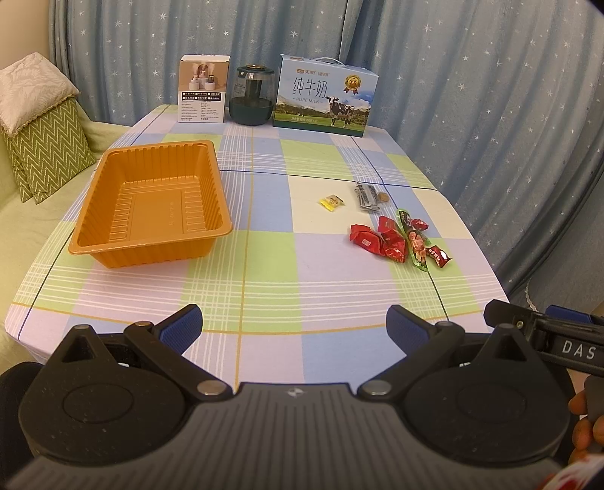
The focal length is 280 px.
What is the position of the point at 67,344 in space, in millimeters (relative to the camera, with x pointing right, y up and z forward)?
(-74, -34, 64)

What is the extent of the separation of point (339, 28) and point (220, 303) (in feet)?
2.85

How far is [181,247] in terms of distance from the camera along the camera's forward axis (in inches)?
13.16

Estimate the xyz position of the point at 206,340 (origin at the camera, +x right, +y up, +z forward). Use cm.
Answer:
(-9.9, -11.4, 29.0)

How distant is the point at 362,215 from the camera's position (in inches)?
20.23

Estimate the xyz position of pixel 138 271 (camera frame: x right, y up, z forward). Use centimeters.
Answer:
(-21.0, -4.5, 33.5)

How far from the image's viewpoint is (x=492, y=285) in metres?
0.42

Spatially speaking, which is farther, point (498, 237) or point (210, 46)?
point (498, 237)

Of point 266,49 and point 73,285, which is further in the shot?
point 266,49

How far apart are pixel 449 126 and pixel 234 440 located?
1.12 m

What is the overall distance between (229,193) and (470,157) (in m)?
1.01

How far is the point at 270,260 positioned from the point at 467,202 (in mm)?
1145

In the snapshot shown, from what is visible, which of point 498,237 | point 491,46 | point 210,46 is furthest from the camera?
point 498,237

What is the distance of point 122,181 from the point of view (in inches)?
18.01

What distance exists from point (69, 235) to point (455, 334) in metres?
0.50

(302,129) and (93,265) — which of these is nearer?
(93,265)

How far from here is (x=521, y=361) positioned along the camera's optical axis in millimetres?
60

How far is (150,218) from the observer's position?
16.23 inches

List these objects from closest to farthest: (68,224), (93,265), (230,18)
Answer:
(93,265) → (68,224) → (230,18)

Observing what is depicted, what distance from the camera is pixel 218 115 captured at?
713 millimetres

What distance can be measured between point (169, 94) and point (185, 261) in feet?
3.31

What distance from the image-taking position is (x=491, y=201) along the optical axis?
1053mm

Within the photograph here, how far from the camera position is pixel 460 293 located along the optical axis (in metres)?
0.40
